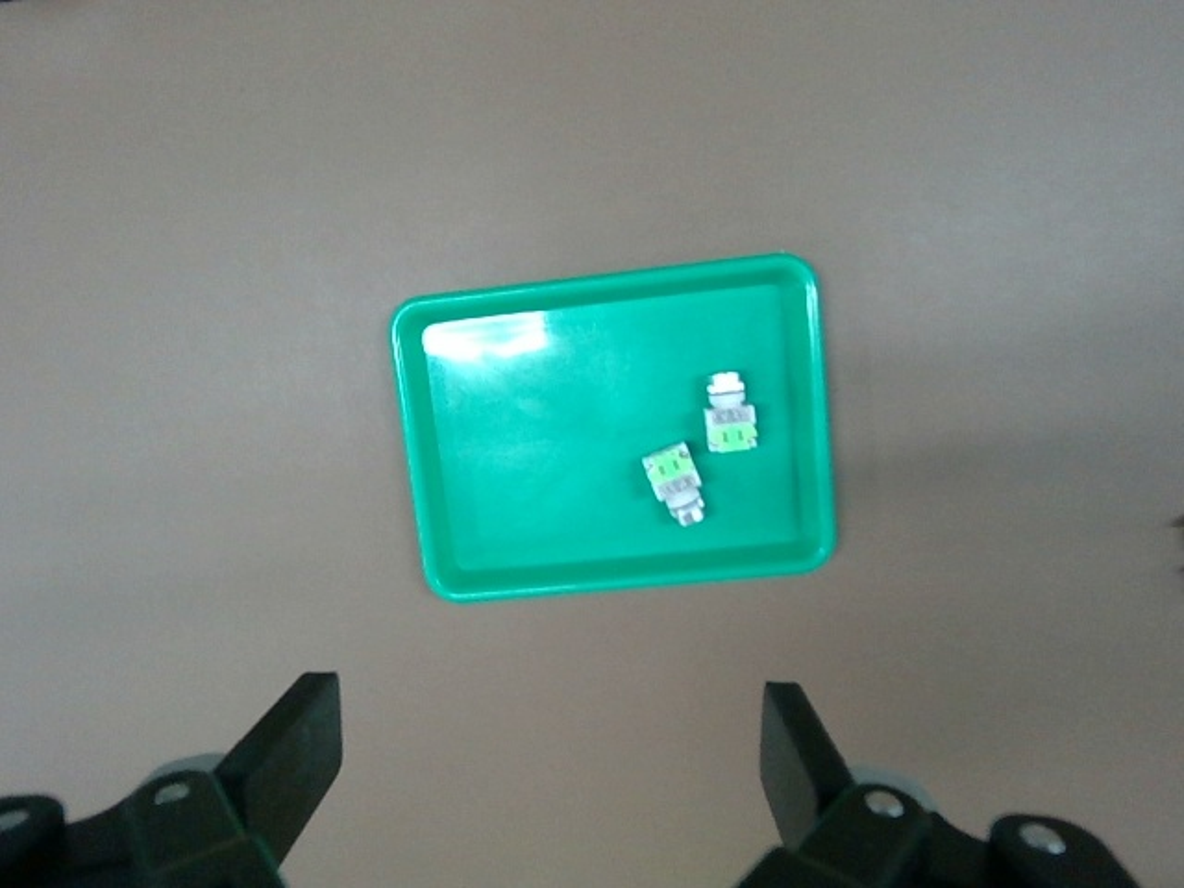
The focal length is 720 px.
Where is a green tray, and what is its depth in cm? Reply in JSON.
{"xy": [541, 389], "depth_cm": 59.2}
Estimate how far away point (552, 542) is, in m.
0.61
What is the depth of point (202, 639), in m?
0.64
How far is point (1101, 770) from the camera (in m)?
0.61
